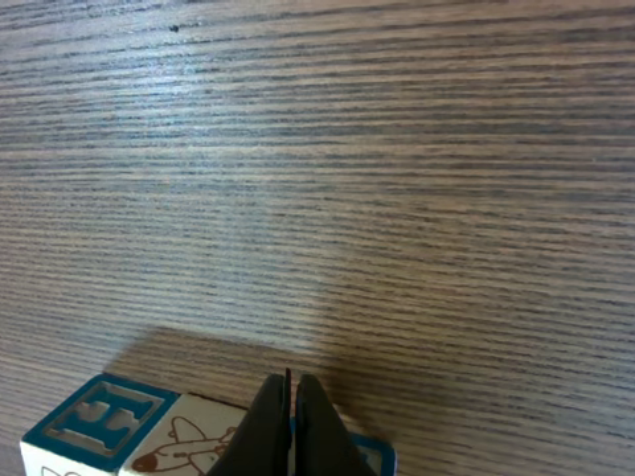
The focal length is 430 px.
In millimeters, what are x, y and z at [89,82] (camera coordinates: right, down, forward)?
(-56, -38, 101)

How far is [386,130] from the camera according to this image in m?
0.087

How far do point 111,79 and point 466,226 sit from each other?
0.286 feet

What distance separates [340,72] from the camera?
0.086 meters

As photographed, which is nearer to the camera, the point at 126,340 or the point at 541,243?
the point at 541,243

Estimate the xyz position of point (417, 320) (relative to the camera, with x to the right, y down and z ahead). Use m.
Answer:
(0.022, 0.018, 0.097)

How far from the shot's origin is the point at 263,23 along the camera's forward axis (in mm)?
86

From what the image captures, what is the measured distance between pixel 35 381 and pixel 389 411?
119 millimetres

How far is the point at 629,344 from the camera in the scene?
87 mm

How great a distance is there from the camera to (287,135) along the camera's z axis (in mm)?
92

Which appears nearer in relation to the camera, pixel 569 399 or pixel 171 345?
pixel 569 399

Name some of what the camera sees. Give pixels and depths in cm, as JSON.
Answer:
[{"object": "airplane cube", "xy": [180, 436], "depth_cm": 10.6}, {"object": "blue-edged cube", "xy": [373, 455], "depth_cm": 10.6}]

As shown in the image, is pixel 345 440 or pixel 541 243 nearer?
pixel 345 440

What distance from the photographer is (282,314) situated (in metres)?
0.106

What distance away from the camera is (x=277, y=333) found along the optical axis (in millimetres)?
108

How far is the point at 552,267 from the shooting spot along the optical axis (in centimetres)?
8.7

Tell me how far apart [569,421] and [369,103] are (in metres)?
0.080

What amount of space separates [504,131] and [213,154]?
0.200ft
